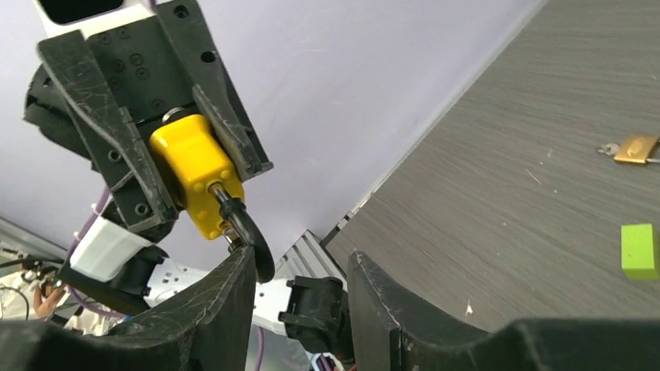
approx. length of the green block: 6 centimetres.
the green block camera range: 39 centimetres.
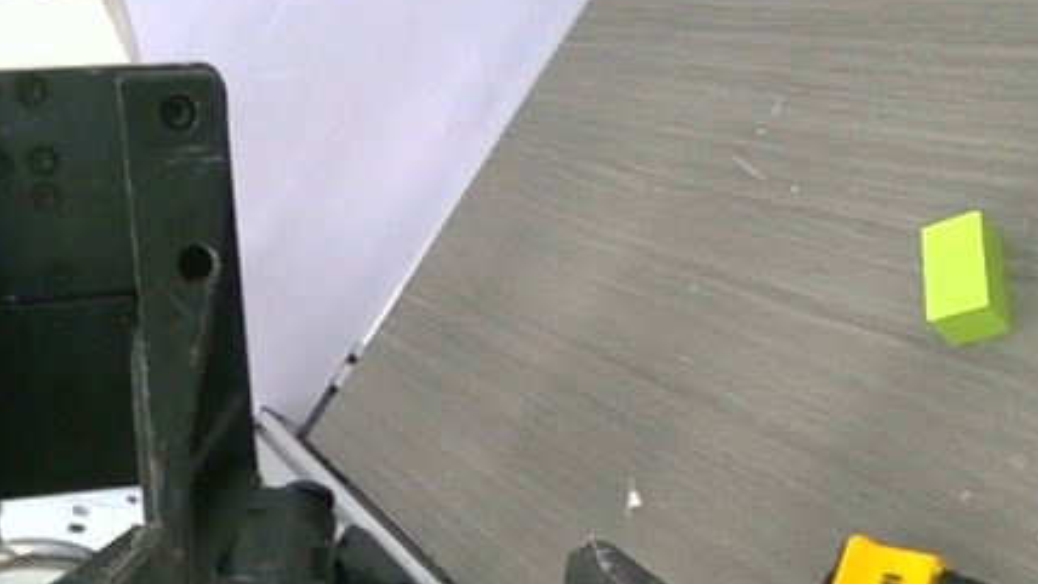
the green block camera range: 44 centimetres.
